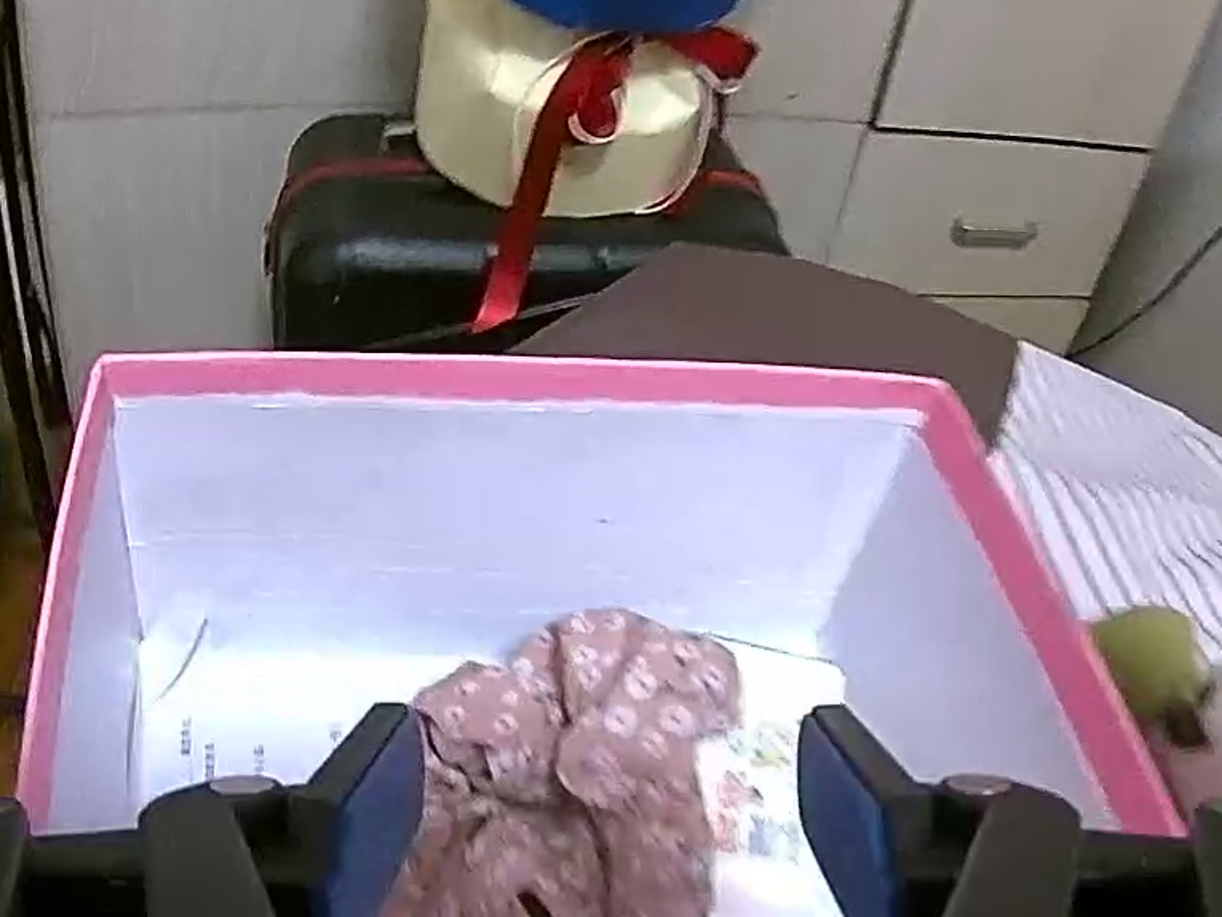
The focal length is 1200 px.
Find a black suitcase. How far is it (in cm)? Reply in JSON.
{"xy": [376, 256], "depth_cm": 74.6}
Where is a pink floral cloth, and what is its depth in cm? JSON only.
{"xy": [563, 853], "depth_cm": 25.7}
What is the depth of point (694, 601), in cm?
32.9
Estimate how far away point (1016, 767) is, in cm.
25.2
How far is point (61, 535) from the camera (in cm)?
20.3
